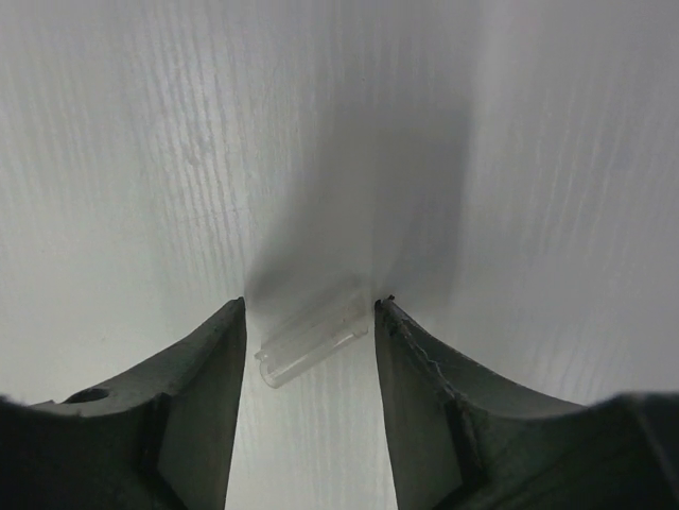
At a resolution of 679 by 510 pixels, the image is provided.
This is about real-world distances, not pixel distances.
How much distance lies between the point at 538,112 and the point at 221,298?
110mm

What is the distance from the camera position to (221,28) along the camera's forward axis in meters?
0.118

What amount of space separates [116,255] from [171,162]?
0.131 ft

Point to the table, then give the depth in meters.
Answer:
(79, 159), 0.135 meters

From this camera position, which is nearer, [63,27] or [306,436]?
[63,27]

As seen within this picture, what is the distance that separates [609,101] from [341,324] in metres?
0.099

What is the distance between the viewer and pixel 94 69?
12.4 cm

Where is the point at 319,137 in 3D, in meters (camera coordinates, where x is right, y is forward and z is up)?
(-0.006, 0.129, 0.033)

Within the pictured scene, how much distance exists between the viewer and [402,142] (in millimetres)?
129

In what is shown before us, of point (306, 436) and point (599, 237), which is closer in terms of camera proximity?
point (599, 237)

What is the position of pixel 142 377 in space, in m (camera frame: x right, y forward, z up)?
(-0.036, 0.082, -0.023)

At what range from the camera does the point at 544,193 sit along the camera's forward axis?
0.133 meters

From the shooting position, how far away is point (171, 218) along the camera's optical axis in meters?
0.142

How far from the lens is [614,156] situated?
128mm

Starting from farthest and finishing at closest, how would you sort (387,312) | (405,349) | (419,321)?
(419,321)
(387,312)
(405,349)

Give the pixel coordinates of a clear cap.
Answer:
[312,342]

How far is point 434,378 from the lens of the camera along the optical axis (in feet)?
0.274

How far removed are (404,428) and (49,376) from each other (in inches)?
5.88

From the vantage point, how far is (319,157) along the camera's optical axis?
132 millimetres
